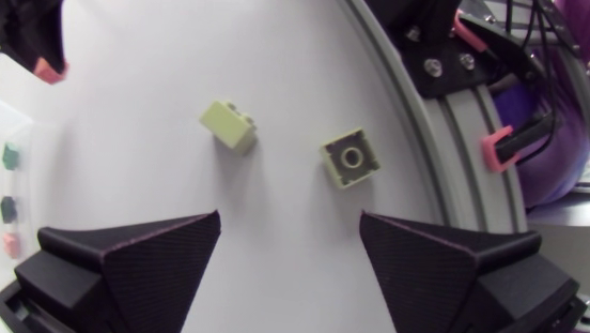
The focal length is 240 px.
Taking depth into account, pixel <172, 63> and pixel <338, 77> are 149 millimeters apart.
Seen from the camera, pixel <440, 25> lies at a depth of 128 millimeters.
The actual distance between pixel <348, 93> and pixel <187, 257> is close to 163 millimeters.
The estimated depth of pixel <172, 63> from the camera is 187 millimeters.
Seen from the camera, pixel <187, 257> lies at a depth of 83 millimeters.
